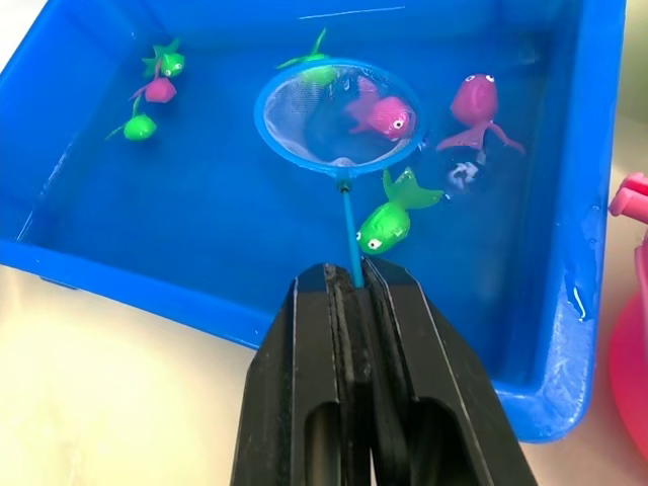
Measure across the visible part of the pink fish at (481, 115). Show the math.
Physical span ≈ 3.3 cm
Endpoints: (480, 148), (483, 74)
Span in the image = √((483 - 480)² + (148 - 74)²) = 74 px
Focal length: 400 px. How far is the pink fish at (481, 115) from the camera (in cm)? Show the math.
Depth = focal length × physical span / span in the image = 400 × 3.3 / 74 = 17.8 cm
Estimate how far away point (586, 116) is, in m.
0.122
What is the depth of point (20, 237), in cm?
25.2
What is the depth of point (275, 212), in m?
0.207
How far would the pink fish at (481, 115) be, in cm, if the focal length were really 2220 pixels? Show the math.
Depth = focal length × physical span / span in the image = 2220 × 3.3 / 74 = 99.0 cm
